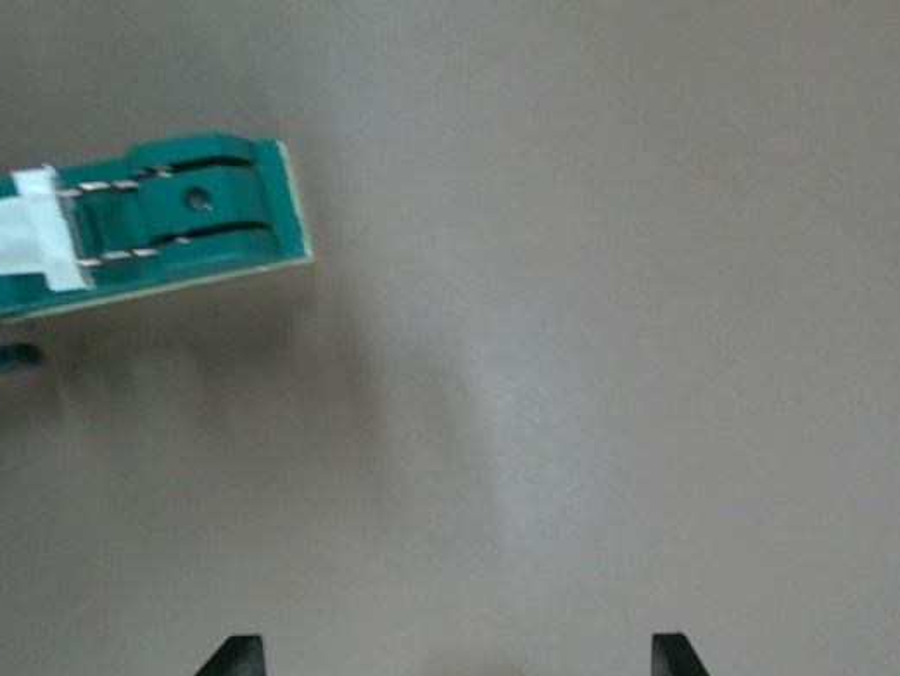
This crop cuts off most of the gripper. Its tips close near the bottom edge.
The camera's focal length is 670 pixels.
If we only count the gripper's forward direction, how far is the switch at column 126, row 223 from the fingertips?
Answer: Approx. 8.2 cm.
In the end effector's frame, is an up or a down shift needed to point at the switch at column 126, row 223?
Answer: Up.
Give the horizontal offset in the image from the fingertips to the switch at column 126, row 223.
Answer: Left by 11.9 cm.
